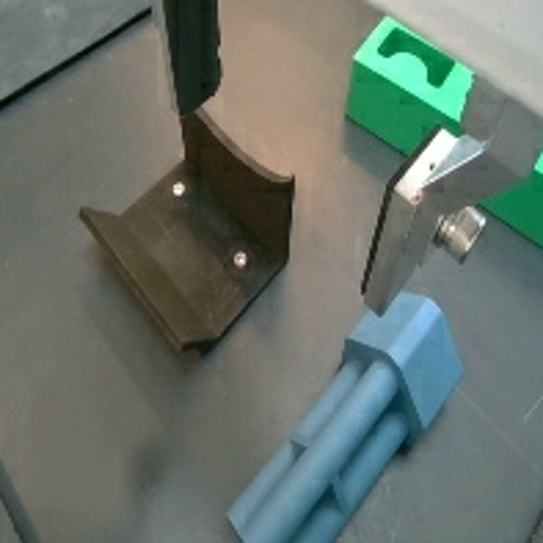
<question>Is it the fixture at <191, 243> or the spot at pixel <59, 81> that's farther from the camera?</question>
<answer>the spot at pixel <59, 81></answer>
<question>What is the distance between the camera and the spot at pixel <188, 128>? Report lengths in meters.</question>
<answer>approx. 0.347 meters</answer>
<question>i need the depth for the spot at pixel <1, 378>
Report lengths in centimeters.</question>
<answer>approx. 29.6 centimeters</answer>
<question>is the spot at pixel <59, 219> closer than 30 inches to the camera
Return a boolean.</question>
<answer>true</answer>
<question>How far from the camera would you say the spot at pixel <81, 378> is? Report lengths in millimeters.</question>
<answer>approx. 299 millimeters</answer>
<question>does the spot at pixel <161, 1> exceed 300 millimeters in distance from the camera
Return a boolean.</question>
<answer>false</answer>
